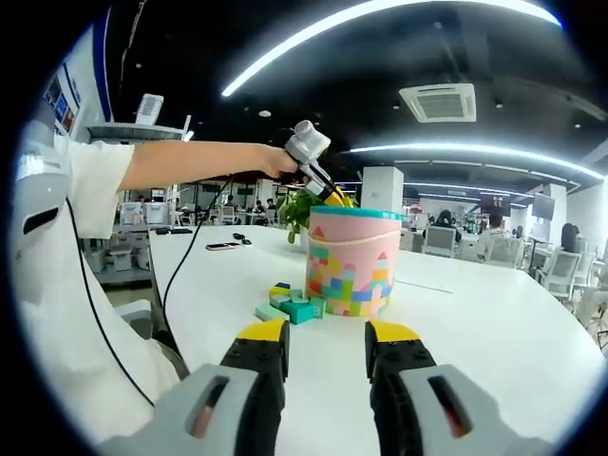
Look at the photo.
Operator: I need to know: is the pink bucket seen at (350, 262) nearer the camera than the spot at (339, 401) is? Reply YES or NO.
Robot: NO
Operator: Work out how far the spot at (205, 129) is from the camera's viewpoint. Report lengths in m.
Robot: ~3.488 m
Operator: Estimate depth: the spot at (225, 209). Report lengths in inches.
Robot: ~230.4 in
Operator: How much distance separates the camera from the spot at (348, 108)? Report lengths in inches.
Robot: ~108.7 in
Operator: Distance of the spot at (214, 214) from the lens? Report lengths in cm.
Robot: ~619.1 cm
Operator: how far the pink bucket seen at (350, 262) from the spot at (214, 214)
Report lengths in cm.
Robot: ~695.1 cm
